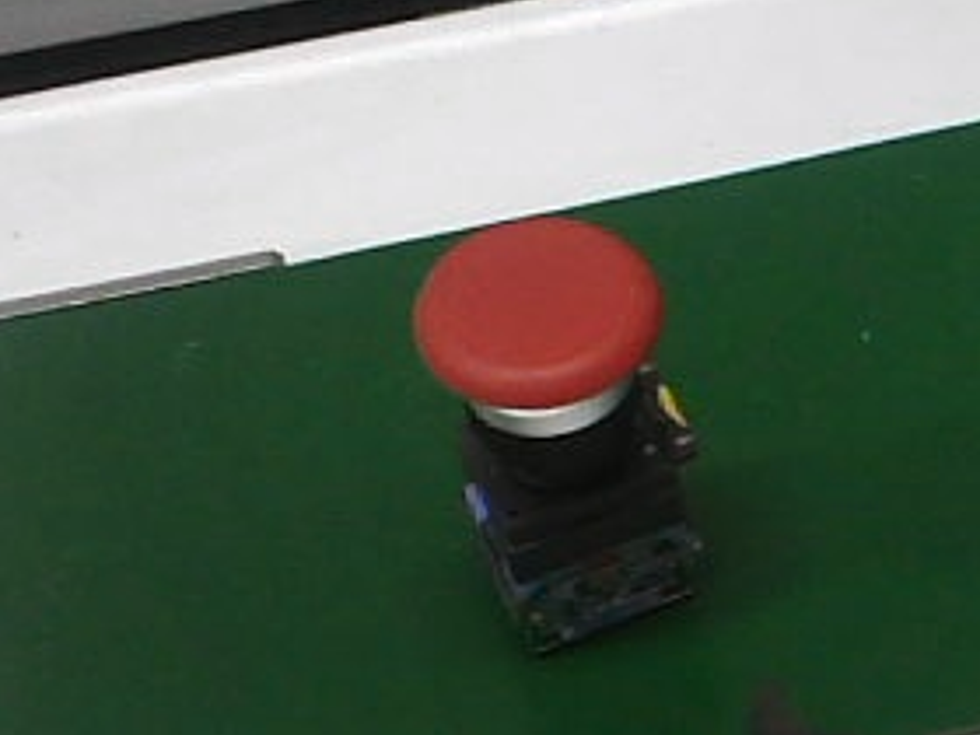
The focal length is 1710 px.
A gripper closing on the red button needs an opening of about 37 mm.
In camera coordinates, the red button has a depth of 257 mm.
